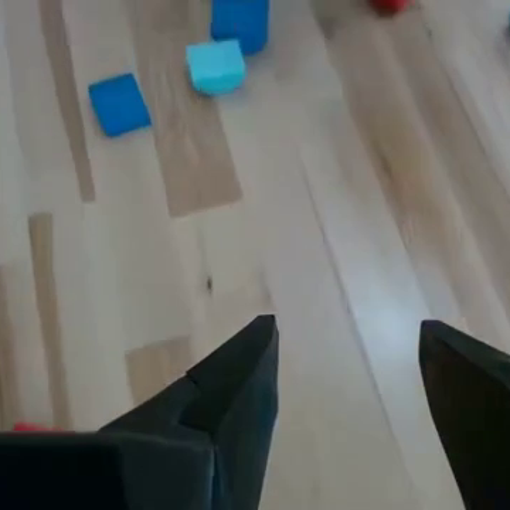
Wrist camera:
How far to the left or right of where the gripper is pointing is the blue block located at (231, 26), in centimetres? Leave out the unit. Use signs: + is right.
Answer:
-6.3
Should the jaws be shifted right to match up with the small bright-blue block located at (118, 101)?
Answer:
no
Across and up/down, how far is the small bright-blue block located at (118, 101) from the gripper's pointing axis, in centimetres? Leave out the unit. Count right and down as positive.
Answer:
[-13.3, -4.6]
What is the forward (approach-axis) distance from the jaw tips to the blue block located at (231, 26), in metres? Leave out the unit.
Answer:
0.252
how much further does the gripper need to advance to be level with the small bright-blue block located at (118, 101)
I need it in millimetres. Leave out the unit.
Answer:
216
